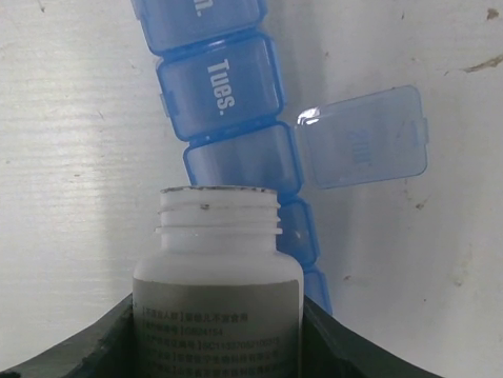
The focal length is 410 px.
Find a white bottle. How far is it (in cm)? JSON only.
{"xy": [218, 298], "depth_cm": 9.9}
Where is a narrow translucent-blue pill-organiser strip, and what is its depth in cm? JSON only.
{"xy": [218, 70], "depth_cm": 13.2}
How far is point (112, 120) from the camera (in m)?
0.16
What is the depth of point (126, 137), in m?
0.16
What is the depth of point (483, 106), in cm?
15.7
